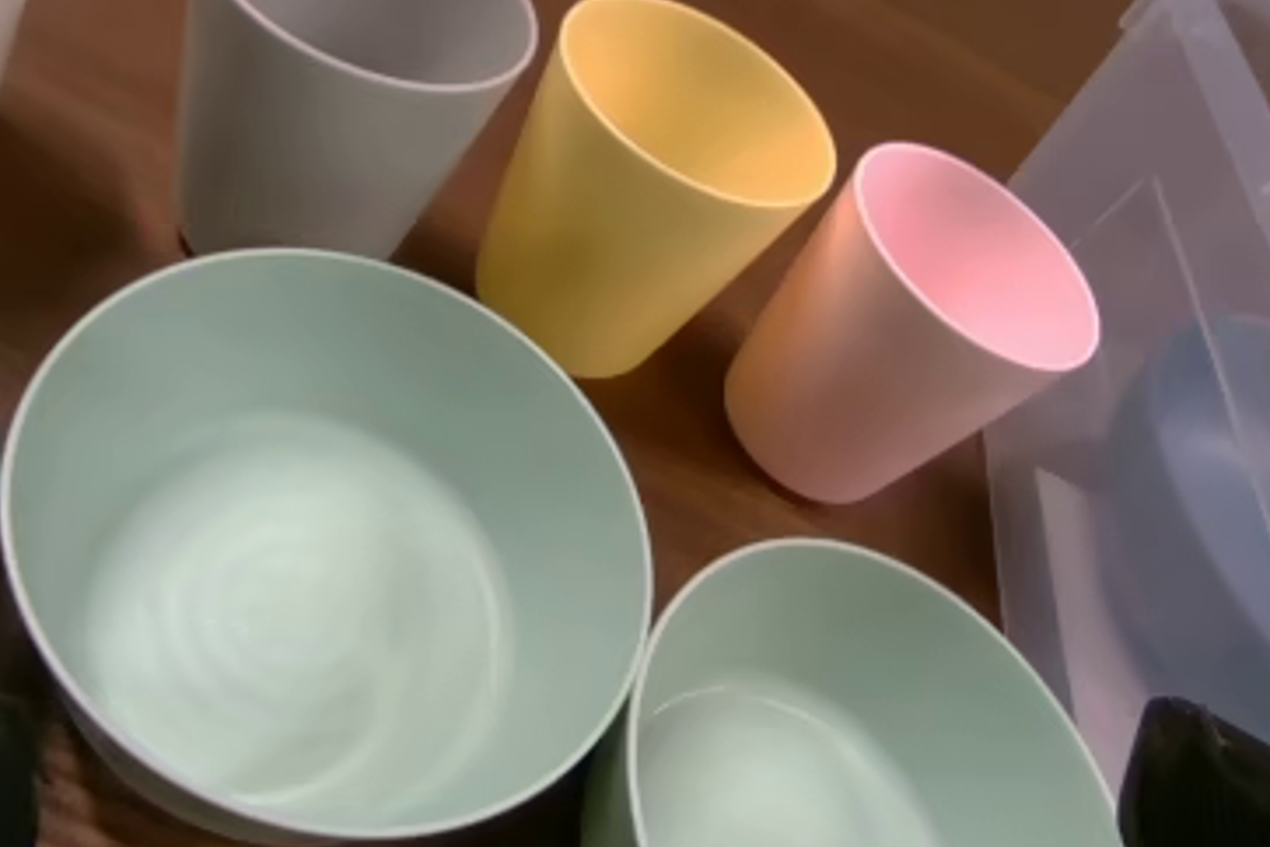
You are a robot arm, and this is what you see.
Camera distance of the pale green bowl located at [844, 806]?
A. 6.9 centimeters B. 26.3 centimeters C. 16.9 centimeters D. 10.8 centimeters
B

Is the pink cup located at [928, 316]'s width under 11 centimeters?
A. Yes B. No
A

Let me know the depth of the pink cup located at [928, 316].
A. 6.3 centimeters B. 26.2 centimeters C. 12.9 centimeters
B

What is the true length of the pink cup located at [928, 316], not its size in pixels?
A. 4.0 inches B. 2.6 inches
A

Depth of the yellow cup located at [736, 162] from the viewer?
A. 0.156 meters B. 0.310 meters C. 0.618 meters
B

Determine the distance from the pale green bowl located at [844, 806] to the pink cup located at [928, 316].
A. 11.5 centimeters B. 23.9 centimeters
A

